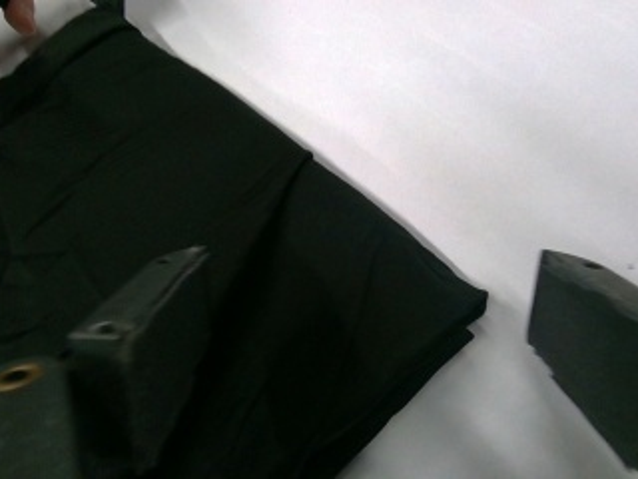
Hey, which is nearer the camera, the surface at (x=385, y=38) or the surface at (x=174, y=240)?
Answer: The surface at (x=174, y=240).
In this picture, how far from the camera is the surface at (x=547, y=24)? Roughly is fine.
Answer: 5 in.
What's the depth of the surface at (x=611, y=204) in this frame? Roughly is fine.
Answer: 4 in.
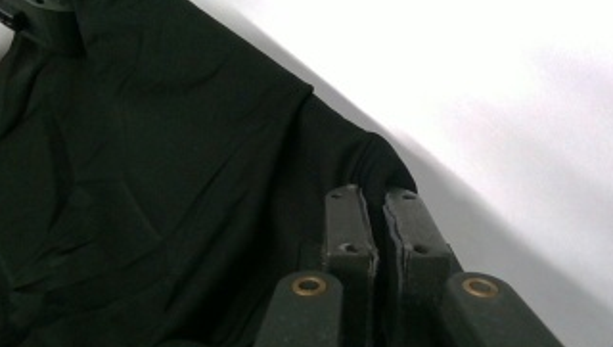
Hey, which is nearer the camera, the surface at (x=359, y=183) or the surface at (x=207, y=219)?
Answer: The surface at (x=359, y=183).
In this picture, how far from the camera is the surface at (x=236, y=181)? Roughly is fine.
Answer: 6 in.
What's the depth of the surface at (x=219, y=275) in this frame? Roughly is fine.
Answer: 5 in.
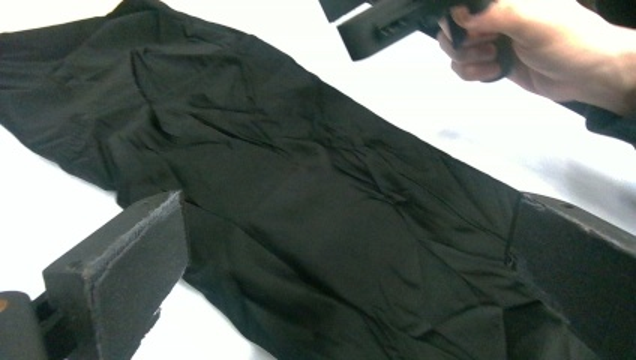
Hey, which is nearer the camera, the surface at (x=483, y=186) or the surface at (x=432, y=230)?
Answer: The surface at (x=432, y=230).
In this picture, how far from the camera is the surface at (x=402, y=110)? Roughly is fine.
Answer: 12 in.
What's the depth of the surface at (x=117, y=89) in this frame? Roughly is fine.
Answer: 8 in.
